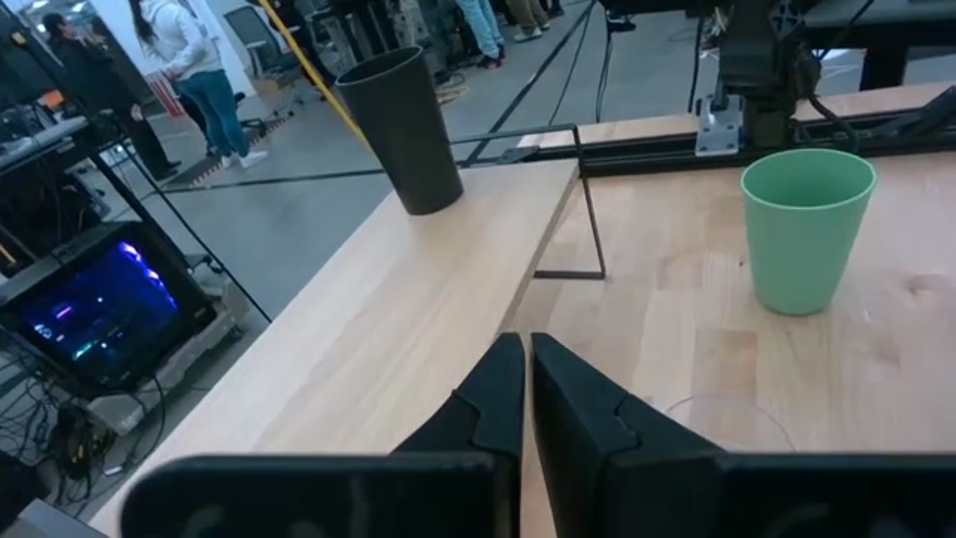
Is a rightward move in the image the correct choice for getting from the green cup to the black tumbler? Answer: No.
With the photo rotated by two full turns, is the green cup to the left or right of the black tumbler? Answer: Right.
